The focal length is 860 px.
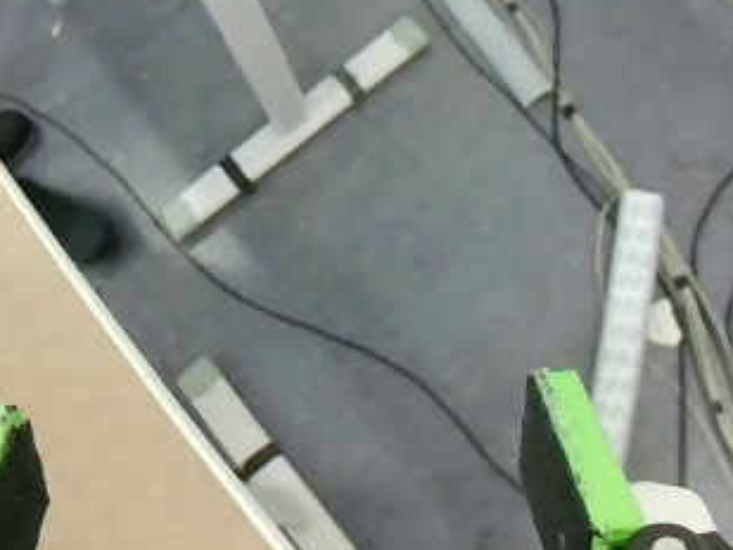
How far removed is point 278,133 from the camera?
1.33 metres

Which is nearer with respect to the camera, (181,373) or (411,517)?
(411,517)

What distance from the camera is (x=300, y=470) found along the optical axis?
123.3 centimetres

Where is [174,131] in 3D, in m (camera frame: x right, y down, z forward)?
(-0.317, -0.237, 1.397)

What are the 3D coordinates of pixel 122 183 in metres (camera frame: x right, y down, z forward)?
(-0.403, -0.149, 1.388)

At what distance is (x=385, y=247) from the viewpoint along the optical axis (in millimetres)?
1295

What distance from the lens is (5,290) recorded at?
35.8 cm

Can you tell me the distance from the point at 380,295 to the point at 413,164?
0.685 ft

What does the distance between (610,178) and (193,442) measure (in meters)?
1.05

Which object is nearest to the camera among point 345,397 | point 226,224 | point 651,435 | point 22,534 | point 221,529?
point 22,534

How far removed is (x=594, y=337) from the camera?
1.22 meters

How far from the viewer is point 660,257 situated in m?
1.22

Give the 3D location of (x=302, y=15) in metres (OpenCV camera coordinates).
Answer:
(-0.105, -0.437, 1.412)

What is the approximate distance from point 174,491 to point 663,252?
3.402 ft

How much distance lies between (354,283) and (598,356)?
1.226ft

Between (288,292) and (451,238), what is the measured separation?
25.8 centimetres

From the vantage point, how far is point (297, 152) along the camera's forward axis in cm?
135.2

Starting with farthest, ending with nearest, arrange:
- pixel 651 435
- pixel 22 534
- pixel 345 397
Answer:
pixel 345 397 → pixel 651 435 → pixel 22 534

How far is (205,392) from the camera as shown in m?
1.27

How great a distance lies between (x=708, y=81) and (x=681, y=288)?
0.34 meters

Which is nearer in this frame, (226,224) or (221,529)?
(221,529)

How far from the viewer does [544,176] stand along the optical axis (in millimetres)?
1284

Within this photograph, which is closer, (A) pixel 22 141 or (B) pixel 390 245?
(B) pixel 390 245
